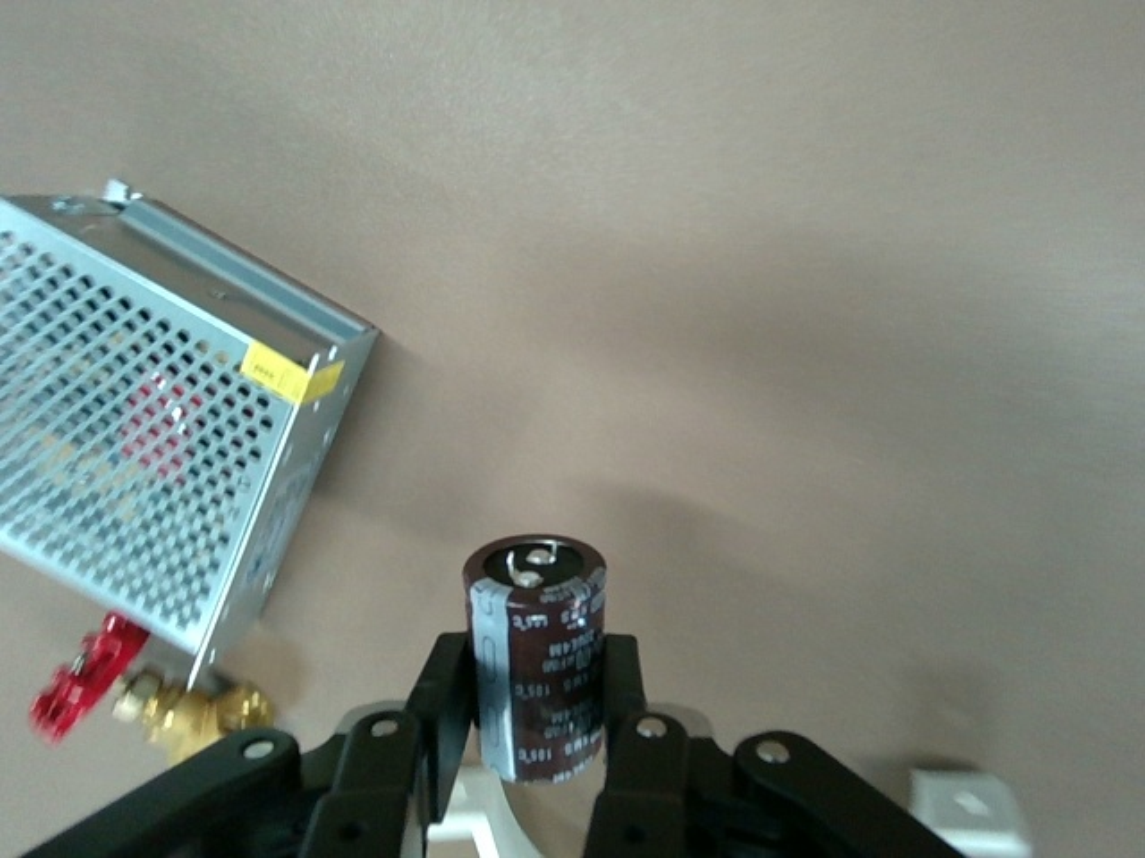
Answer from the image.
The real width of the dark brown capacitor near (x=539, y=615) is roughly 1 inch.
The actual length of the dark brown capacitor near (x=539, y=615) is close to 2 inches.
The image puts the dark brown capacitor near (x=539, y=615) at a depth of 5 inches.
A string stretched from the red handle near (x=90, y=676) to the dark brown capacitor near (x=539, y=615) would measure 8 inches.
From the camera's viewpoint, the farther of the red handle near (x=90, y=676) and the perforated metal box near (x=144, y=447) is the red handle.
